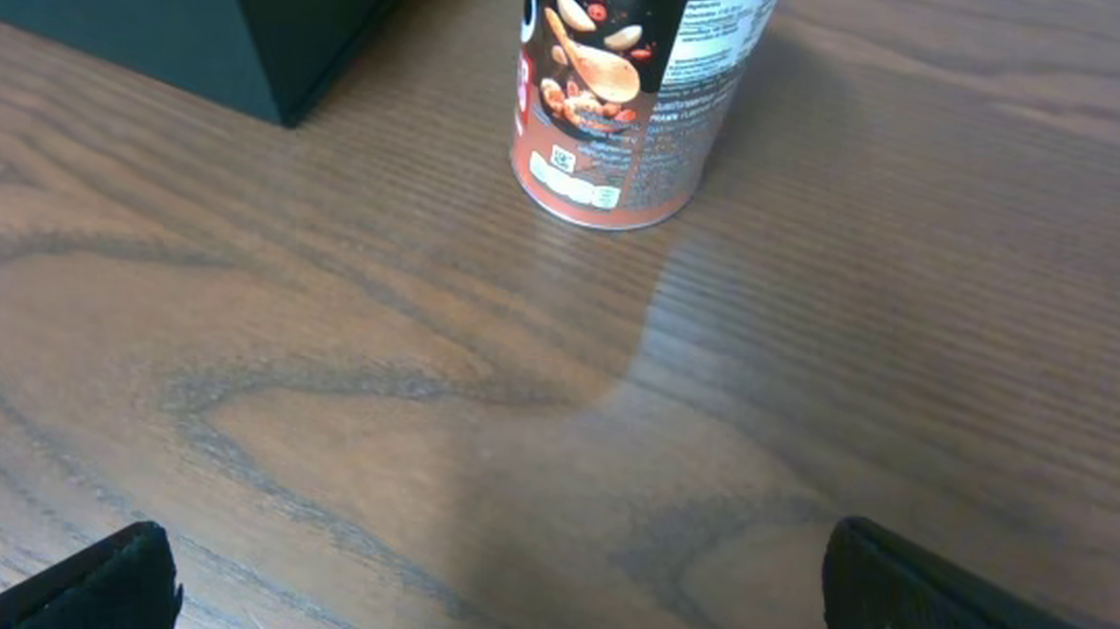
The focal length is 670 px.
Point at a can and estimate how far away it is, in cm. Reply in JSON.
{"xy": [644, 27], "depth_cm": 15.4}
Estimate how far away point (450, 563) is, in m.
0.176
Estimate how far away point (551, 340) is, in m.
0.206
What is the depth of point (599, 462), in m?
0.189
